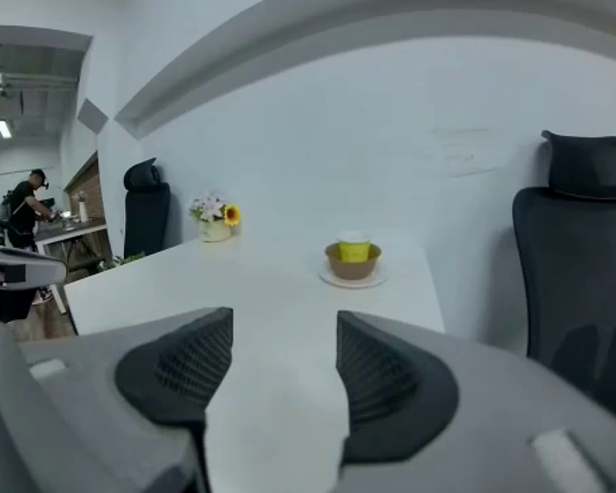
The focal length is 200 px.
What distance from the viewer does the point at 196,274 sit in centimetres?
47.5

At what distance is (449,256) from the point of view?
0.513m

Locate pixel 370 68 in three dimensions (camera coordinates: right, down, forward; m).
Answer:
(0.185, -0.473, 0.418)

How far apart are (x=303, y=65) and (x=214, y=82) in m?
0.408

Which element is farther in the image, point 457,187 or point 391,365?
point 457,187

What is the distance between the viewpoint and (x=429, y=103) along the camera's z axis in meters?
0.402

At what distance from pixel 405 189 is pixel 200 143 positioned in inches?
32.26

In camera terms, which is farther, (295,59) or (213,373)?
(295,59)

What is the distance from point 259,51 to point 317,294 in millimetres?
791

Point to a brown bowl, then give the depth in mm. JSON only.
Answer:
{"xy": [353, 261], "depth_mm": 385}

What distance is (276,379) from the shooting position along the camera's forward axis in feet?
0.719

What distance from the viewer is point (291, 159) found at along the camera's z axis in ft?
1.973

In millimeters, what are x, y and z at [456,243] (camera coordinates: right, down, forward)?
(398, 3, 496)

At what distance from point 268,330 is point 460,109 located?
25.08 inches

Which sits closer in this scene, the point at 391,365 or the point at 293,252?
the point at 391,365

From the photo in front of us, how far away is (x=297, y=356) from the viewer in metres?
0.252

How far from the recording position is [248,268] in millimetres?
500

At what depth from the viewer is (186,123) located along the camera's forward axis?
730 mm
